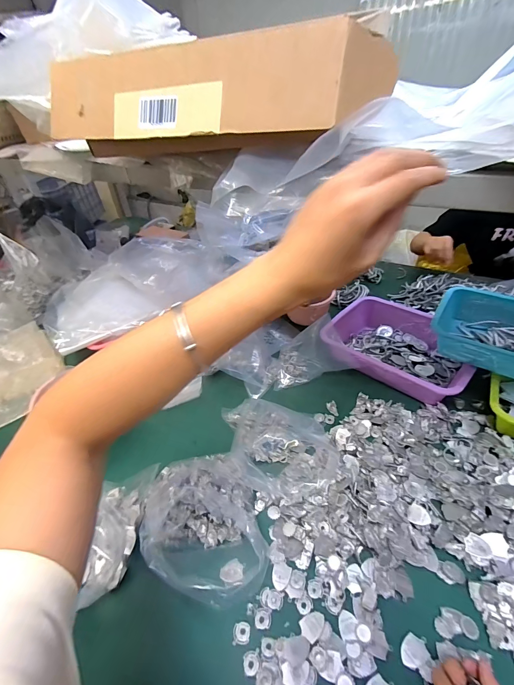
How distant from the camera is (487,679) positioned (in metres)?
0.307

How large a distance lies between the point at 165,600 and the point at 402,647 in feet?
1.002

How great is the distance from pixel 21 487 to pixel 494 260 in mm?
1309

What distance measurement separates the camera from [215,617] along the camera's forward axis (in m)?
0.418

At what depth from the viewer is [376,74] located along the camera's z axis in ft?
0.928

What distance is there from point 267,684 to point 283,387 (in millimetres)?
462

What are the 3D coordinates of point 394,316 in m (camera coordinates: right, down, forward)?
(0.370, -0.069, 0.863)

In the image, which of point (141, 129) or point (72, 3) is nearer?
point (141, 129)

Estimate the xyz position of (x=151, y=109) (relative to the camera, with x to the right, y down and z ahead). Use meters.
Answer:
(-0.113, -0.251, 0.346)

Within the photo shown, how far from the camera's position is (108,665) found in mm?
400

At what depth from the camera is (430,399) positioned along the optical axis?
0.630m

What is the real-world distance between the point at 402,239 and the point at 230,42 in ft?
5.654

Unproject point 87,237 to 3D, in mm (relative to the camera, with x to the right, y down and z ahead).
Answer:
(-652, -404, 1232)

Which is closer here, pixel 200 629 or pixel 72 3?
pixel 200 629

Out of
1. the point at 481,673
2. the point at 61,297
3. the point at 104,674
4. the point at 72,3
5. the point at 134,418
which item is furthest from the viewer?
the point at 61,297

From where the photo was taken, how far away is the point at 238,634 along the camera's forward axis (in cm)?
40.2

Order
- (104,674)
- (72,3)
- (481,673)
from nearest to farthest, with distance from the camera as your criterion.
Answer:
(481,673)
(104,674)
(72,3)

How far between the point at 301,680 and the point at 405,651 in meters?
0.127

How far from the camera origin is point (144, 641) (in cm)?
41.5

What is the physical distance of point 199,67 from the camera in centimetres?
31.5

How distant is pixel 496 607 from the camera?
0.394m

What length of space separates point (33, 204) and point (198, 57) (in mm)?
1250

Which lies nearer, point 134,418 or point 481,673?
point 134,418
